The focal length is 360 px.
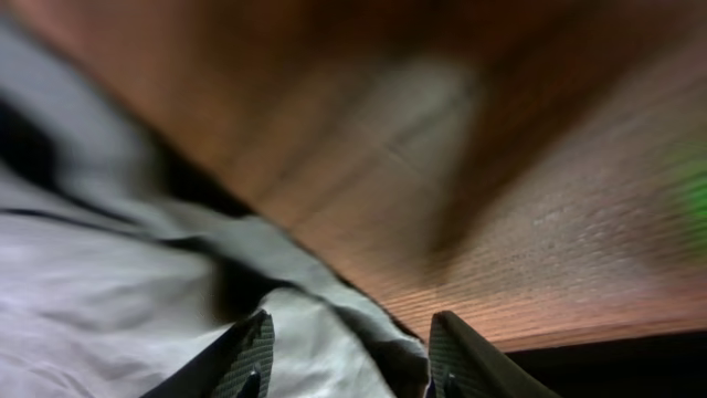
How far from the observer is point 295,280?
97 millimetres

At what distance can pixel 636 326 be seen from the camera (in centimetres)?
10.6

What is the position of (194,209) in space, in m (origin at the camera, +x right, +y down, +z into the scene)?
(-0.032, 0.002, 0.073)

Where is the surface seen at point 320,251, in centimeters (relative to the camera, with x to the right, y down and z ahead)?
(-0.7, 1.2, 8.2)

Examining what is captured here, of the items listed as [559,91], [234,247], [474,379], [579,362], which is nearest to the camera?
[559,91]

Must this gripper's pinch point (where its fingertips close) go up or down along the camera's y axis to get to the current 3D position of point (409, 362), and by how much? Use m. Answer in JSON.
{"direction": "down", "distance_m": 0.031}

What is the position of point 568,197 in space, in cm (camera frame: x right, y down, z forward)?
(3.6, 0.0, 5.8)

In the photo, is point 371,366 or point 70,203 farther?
point 371,366

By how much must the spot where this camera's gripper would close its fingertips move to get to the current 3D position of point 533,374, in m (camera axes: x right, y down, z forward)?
(0.066, 0.029, 0.033)

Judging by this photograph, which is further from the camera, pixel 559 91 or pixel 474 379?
pixel 474 379

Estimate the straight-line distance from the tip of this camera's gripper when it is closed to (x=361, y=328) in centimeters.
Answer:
2.8

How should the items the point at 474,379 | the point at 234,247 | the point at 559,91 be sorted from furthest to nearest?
the point at 234,247, the point at 474,379, the point at 559,91

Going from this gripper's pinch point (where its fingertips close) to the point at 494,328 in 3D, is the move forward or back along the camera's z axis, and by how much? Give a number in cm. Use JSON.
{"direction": "forward", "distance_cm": 2.5}

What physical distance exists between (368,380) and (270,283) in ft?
0.196

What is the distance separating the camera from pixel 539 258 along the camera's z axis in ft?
0.251

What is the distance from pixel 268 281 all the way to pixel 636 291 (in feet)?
0.304

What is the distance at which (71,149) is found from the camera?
0.197 ft

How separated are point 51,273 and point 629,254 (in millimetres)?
153

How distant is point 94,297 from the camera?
4.80 inches

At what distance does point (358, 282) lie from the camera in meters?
0.096

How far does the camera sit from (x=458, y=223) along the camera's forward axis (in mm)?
68

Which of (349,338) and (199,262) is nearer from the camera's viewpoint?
(199,262)

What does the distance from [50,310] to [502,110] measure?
6.79 inches

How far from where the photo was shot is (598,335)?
0.115 metres

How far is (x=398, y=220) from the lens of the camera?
69mm

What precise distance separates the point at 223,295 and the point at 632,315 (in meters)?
0.117

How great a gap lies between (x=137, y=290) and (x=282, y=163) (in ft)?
0.279
